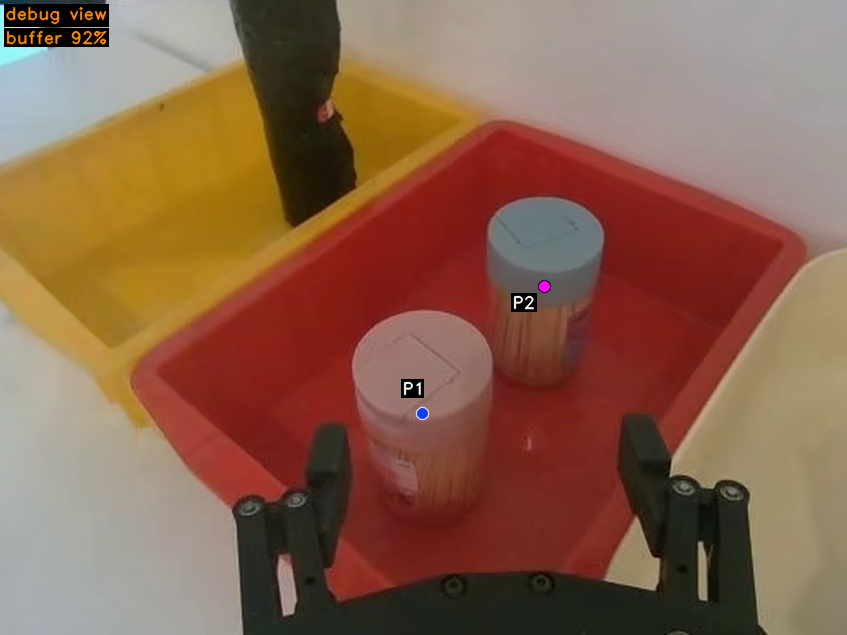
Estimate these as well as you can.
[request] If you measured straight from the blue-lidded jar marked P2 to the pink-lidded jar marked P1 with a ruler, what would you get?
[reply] 8.3 cm
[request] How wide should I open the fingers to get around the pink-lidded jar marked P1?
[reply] 4.6 cm
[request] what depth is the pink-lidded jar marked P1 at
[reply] 21.2 cm
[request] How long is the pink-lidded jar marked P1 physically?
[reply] 8.2 cm
